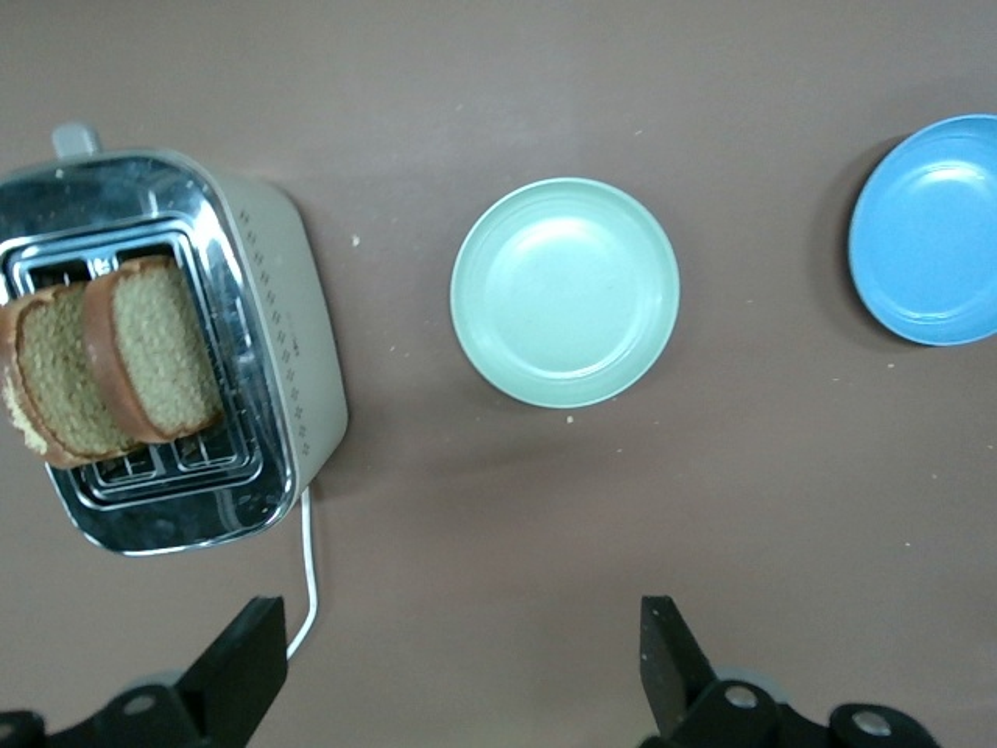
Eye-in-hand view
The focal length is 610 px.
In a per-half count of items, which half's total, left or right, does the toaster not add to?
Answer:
Right.
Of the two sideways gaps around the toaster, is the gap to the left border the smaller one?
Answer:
Yes.
